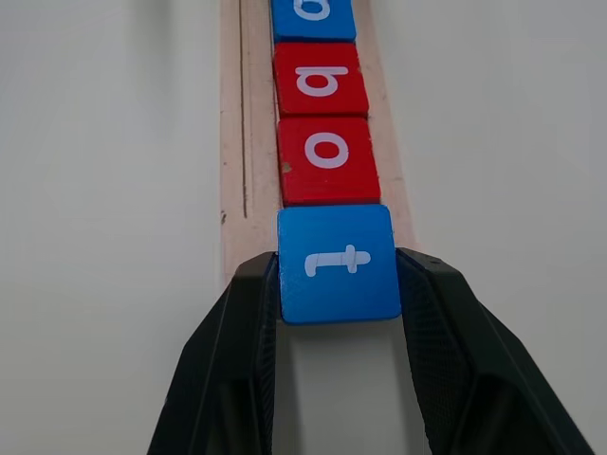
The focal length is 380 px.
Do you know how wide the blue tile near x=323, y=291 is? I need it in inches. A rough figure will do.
1 in
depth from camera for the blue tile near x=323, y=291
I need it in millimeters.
92 mm
